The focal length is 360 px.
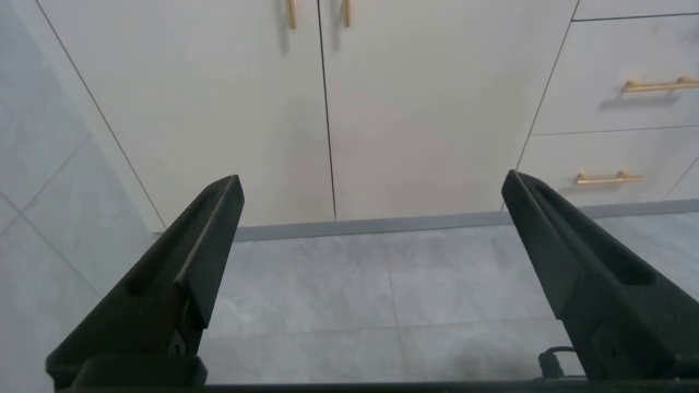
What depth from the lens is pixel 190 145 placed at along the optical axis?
2.326 ft

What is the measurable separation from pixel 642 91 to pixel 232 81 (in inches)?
30.78

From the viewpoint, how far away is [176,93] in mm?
628

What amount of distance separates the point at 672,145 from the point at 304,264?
0.939 metres

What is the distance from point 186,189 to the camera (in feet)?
2.589

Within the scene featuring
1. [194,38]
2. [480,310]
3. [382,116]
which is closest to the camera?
[194,38]

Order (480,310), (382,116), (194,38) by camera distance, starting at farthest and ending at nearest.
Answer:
(480,310)
(382,116)
(194,38)

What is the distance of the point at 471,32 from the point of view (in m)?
0.589

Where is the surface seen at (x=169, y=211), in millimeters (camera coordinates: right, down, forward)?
(-432, 25, 835)

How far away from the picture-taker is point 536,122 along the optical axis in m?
0.729

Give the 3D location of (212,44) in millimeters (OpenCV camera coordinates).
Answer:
(-227, -257, 573)

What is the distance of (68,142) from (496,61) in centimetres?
77.0

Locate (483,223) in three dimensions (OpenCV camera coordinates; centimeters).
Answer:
(38.6, 6.5, 102.9)

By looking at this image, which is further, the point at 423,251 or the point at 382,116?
the point at 423,251

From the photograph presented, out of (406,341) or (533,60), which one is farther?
(406,341)

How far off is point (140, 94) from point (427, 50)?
515 mm

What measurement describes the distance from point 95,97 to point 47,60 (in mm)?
82

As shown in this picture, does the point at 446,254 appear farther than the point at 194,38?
Yes

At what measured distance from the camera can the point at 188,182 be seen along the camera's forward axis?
0.777 meters

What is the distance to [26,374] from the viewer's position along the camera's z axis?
19.60 inches

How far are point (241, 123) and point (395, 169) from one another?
0.342 metres

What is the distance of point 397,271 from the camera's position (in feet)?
3.095

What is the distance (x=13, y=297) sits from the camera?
1.590ft
